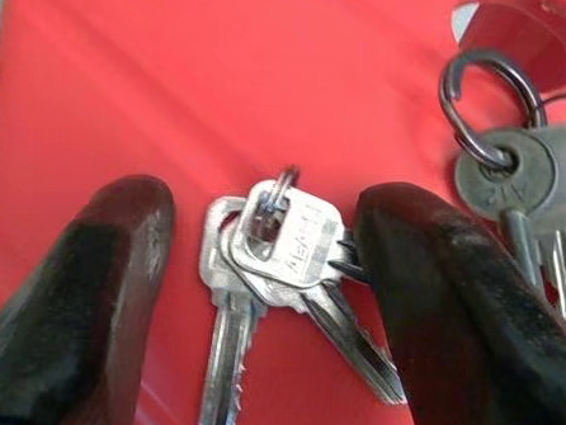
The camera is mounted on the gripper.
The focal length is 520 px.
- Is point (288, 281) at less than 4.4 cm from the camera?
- no
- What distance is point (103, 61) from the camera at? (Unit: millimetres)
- approximately 112 mm
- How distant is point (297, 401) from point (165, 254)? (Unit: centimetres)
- approximately 3.8 cm
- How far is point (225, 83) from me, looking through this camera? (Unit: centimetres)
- approximately 11.1 cm
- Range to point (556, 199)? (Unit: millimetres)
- approximately 96 mm
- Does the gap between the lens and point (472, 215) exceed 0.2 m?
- no
